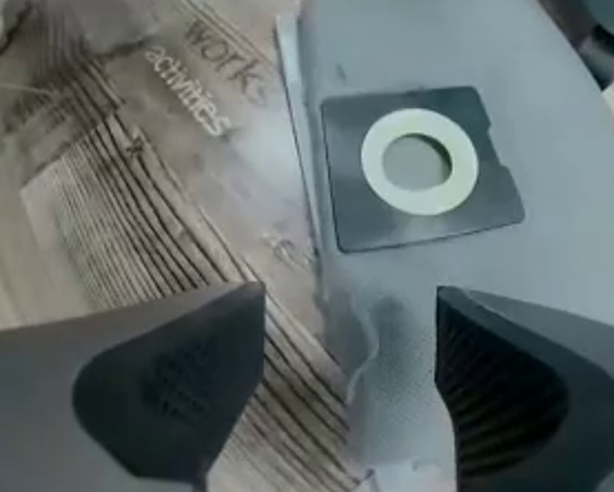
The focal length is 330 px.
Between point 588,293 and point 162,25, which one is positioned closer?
point 588,293

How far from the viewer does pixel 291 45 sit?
0.647 ft

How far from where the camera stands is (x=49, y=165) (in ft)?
0.656

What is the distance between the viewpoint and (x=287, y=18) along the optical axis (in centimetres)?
20.2

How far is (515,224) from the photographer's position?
0.525ft

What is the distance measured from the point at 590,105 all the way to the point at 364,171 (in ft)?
0.531

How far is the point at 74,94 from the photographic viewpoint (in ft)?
0.684

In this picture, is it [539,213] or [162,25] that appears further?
[162,25]

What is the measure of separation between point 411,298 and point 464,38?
16.8 cm

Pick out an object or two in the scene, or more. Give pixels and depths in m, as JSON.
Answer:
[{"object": "dust bag", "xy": [508, 173], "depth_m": 0.163}]

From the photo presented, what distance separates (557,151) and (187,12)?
28.5 centimetres

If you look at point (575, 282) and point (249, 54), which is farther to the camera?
point (249, 54)

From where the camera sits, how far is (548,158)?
16.1 cm

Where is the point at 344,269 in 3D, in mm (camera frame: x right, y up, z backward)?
(18, -12, -168)

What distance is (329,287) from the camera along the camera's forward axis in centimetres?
17.2

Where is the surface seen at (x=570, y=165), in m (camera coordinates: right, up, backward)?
(0.155, 0.038, -0.159)

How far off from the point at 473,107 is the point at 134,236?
0.692 feet

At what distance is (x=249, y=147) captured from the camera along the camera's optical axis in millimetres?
191
